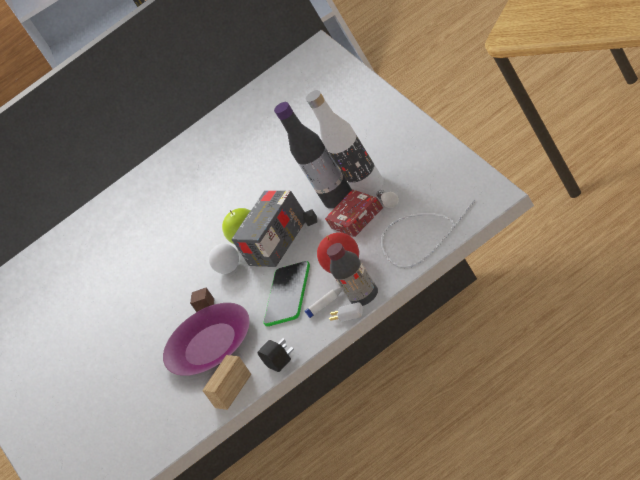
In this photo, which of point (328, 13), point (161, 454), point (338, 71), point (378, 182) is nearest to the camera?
point (161, 454)

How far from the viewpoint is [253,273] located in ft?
14.143

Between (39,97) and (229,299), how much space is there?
2.132ft

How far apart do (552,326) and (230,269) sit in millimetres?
970

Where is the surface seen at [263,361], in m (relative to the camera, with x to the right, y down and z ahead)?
(-0.099, 0.212, 4.072)

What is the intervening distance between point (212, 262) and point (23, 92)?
596 millimetres

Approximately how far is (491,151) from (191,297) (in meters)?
1.480

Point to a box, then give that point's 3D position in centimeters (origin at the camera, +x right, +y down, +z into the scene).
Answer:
(354, 213), at (6.3, -4.8, 424.8)

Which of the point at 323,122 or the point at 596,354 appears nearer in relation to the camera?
the point at 323,122

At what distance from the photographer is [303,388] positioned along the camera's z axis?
5.180 m

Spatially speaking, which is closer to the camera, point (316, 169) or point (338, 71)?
point (316, 169)

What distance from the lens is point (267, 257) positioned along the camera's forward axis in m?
4.279

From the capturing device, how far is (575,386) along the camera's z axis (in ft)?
15.892

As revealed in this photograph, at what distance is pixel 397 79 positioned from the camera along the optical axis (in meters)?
6.005

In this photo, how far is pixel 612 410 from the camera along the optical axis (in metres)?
4.740

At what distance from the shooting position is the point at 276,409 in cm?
517.3

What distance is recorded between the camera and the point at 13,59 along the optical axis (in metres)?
5.226

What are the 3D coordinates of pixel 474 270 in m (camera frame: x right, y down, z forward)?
(0.350, 0.069, 5.283)
